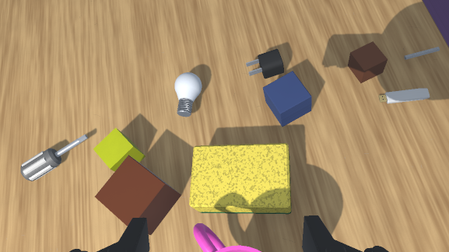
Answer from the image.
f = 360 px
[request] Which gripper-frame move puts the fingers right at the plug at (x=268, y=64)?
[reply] right by 0.051 m, up by 0.027 m, forward by 0.277 m
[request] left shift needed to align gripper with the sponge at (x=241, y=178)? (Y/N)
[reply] N
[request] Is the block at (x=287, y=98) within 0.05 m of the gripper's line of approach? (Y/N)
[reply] N
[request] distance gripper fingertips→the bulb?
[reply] 0.276 m
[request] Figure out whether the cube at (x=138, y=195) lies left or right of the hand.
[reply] left
